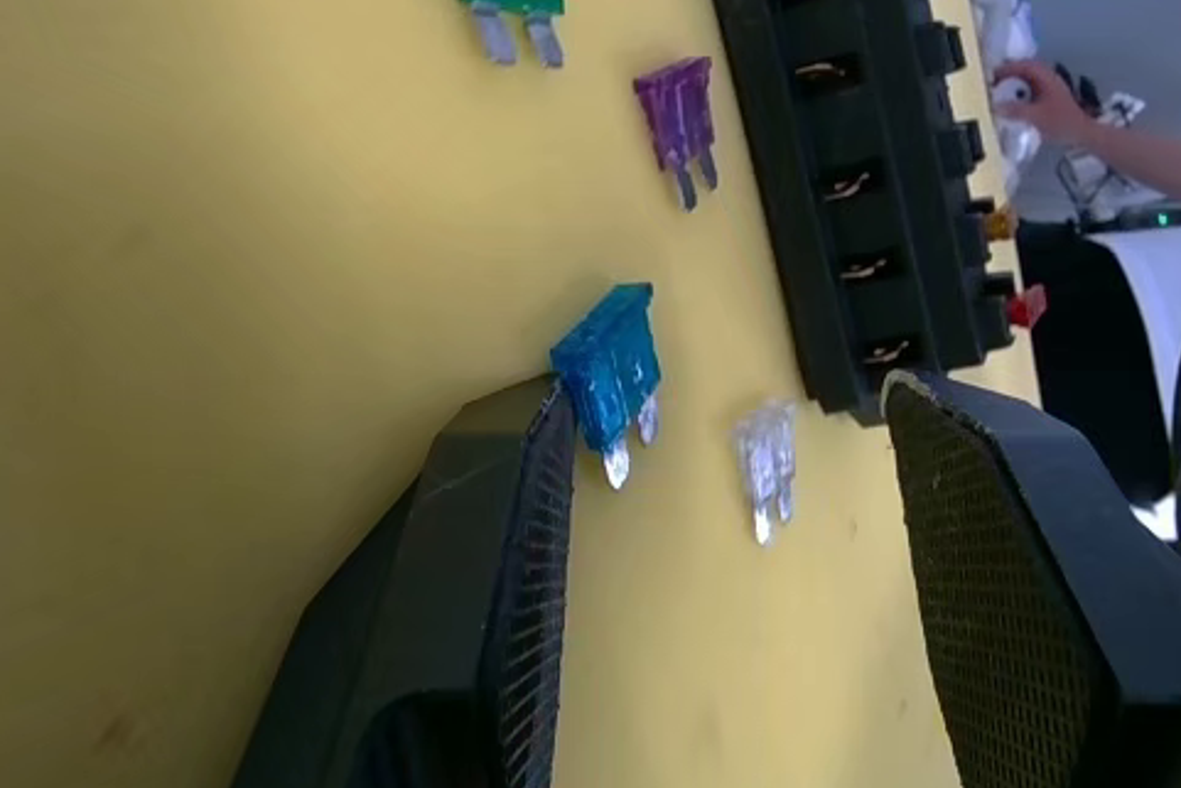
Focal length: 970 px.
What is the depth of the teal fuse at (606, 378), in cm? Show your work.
Physical size ≈ 2.1 cm
Opposite edges: (599, 303), (617, 486)
Apparent size = sqrt((617 - 599)^2 + (486 - 303)^2) = 184 px
Distance = focal length * physical size / apparent size = 970 * 2.1 / 184 = 11.1 cm
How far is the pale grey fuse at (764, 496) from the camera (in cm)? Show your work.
Physical size ≈ 2.3 cm
Opposite edges: (764, 406), (764, 546)
Apparent size = 546 - 406 = 140 px
Distance = focal length * physical size / apparent size = 970 * 2.3 / 140 = 15.9 cm
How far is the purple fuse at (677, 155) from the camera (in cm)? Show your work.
Physical size ≈ 2.1 cm
Opposite edges: (672, 66), (680, 205)
Apparent size = sqrt((680 - 672)^2 + (205 - 66)^2) = 139 px
Distance = focal length * physical size / apparent size = 970 * 2.1 / 139 = 14.7 cm
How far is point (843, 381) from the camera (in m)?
0.18
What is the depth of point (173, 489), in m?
0.07
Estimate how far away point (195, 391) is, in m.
0.07
